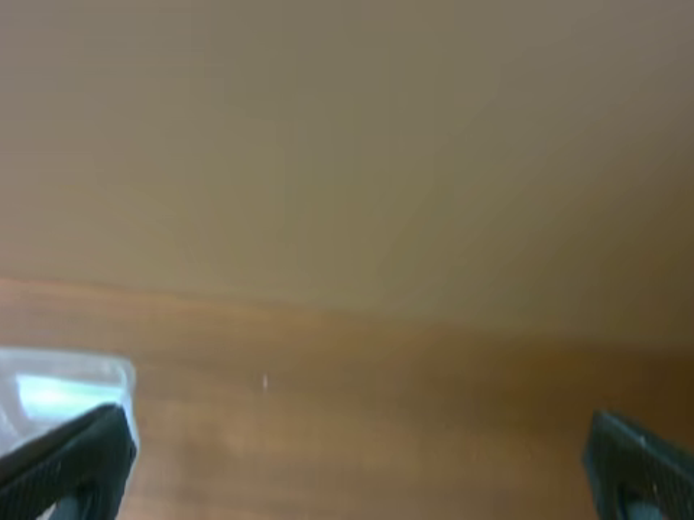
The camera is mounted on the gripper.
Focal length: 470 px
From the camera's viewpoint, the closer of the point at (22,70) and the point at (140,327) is the point at (22,70).
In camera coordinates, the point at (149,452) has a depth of 16.7 in.
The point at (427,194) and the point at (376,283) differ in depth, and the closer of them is the point at (427,194).
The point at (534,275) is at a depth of 20.7 in.
